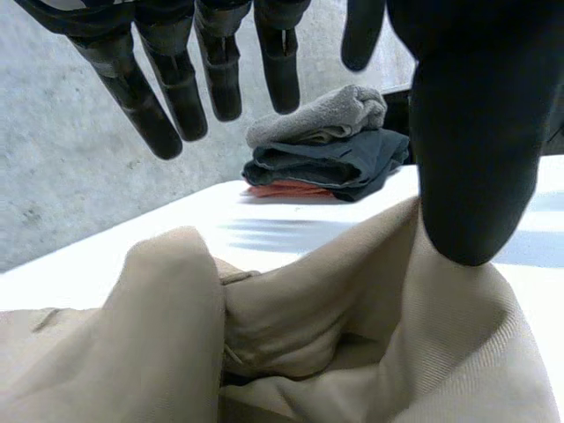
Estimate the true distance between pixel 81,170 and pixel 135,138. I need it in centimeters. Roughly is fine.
Estimated: 13 centimeters.
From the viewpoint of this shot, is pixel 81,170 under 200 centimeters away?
Yes.
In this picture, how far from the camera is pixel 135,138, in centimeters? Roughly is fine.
73 centimeters or so.
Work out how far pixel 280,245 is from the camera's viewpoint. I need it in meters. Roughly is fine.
Maybe 0.39 meters.
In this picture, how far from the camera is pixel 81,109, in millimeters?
Roughly 643 millimeters from the viewpoint.
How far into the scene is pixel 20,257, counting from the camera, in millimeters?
I'd estimate 567 millimeters.
